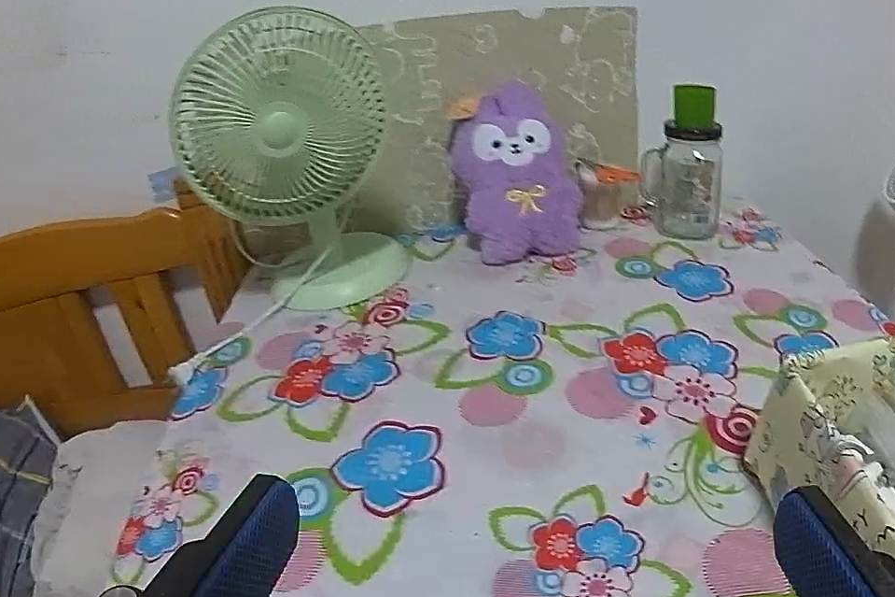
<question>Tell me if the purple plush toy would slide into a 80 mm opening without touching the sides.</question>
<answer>no</answer>
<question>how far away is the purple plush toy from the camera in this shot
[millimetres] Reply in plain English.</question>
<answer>The depth is 653 mm.</answer>
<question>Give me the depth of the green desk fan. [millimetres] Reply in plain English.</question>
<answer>458 mm from the camera.</answer>
